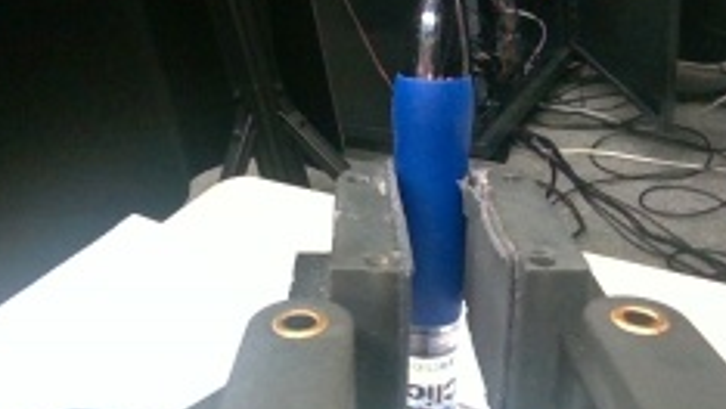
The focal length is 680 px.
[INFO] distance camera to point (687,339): 0.07 meters
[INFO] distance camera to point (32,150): 1.15 meters
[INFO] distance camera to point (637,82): 1.53 meters
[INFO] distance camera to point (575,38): 1.86 meters
